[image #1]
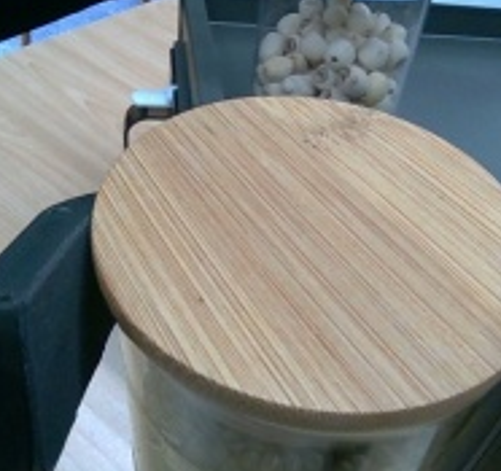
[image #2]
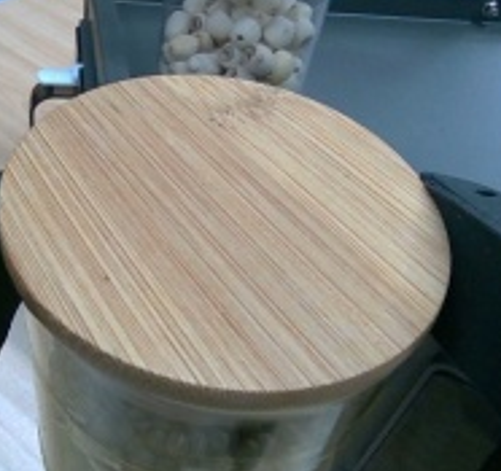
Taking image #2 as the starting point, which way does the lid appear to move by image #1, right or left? Right.
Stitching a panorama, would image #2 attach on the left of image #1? No.
